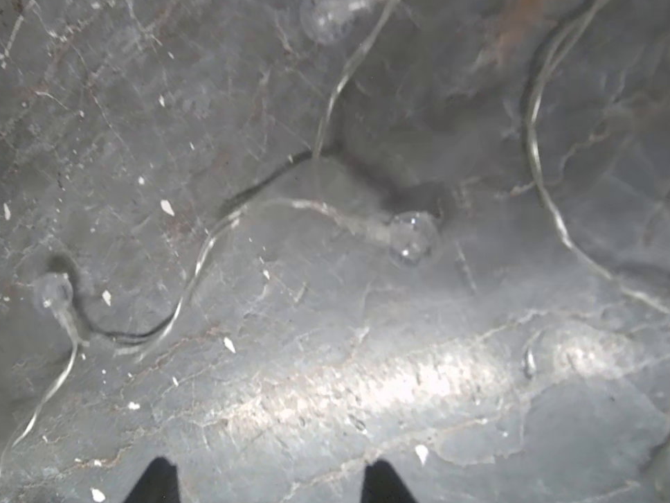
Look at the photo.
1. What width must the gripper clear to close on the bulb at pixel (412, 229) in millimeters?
16
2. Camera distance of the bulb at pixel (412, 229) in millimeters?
154
